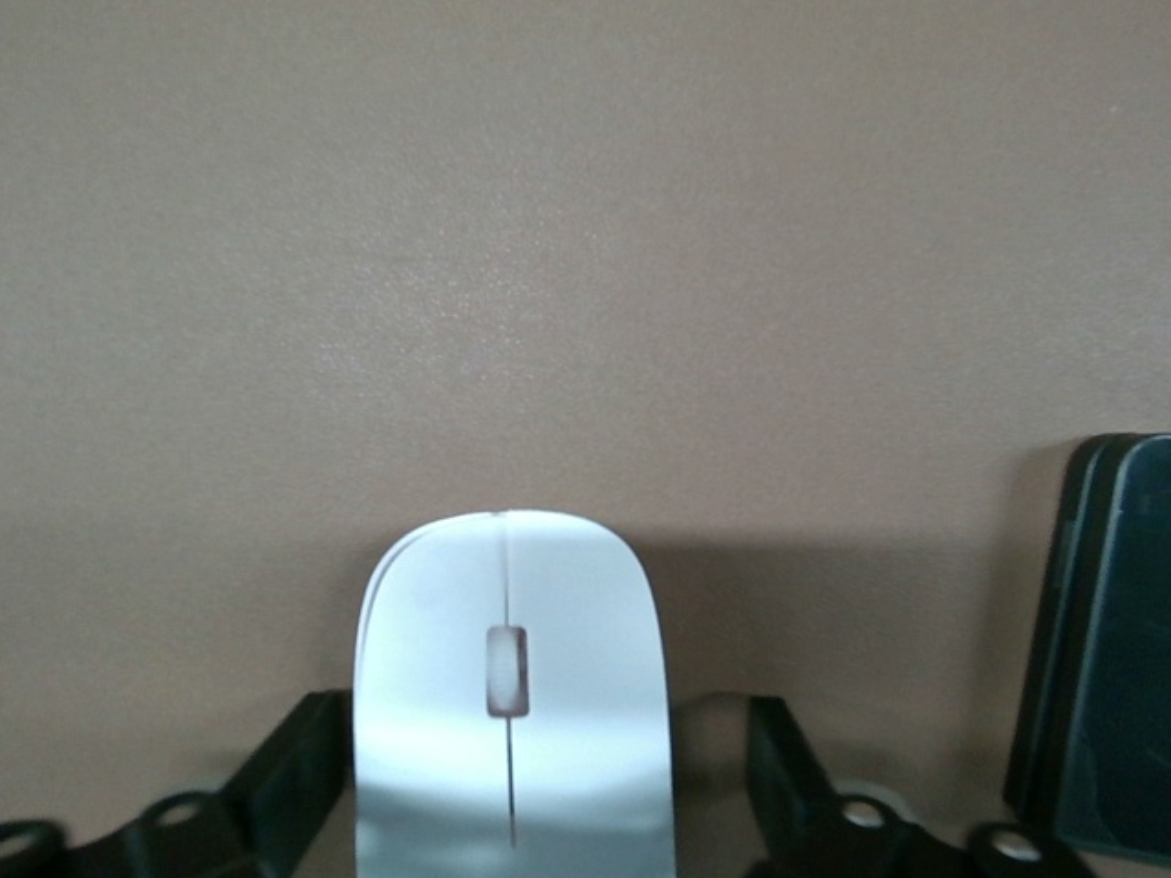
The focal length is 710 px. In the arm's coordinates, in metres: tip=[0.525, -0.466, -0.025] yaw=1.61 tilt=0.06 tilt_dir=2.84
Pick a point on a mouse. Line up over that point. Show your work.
Mouse: pixel (515, 727)
Where the gripper would land: (546, 715)
Offset right in the image ≈ -0.005 m
Offset up in the image ≈ 0.012 m
Image right, in the arm's axes = (cos(yaw), sin(yaw)) = (cos(1.61), sin(1.61)) = (-0.039, 0.999)
Image up, in the arm's axes = (-sin(yaw), cos(yaw)) = (-0.999, -0.039)
Move = offset right * image right + offset up * image up = -0.005 * (-0.039, 0.999) + 0.012 * (-0.999, -0.039) = (-0.012, -0.005) m
New position = tip + move = (0.525, -0.466) + (-0.012, -0.005) = (0.513, -0.471) m
Distance to move = sqrt((-0.012)^2 + (-0.005)^2) = 0.013 m
Lined up before the move (within 0.02 m)? 0.013 < 0.02, so yes
